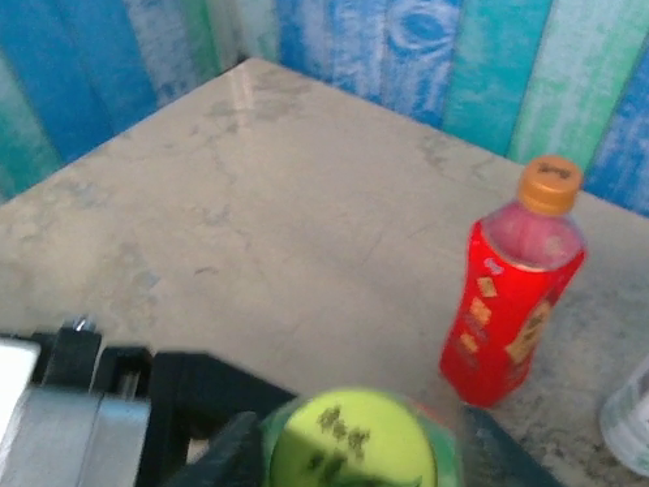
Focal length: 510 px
The distance between the lens and the yellow-green cap at [352, 475] is 3 inches.
The distance between the lens and the red bottle at [511, 306] is 12 inches.
The distance between the lens and the spot at [157, 5] is 28 inches.
The distance between the lens and the spot at [306, 59] is 30 inches.
The distance between the lens and the spot at [417, 451] is 3 inches.
The distance between the lens and the orange cap at [549, 185] is 10 inches.
